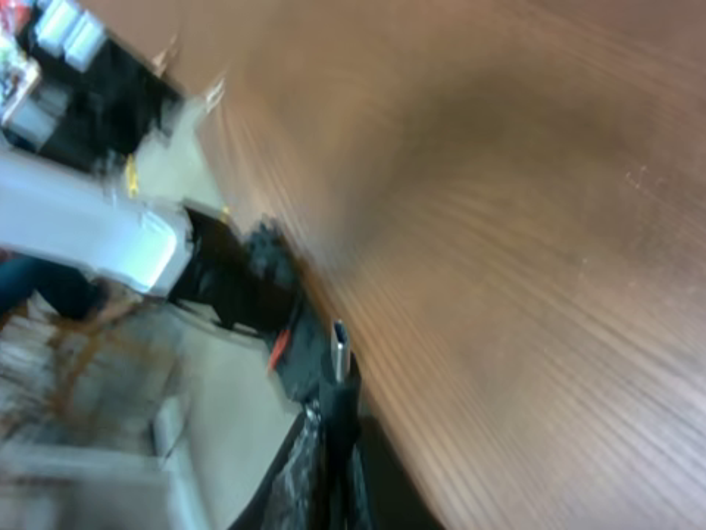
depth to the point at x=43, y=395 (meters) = 2.44
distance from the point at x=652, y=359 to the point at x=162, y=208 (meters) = 0.38
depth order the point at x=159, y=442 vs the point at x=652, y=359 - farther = point at x=159, y=442
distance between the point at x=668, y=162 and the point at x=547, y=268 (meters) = 0.11
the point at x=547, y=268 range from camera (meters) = 0.37
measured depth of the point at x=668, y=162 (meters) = 0.35
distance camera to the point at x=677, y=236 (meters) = 0.33
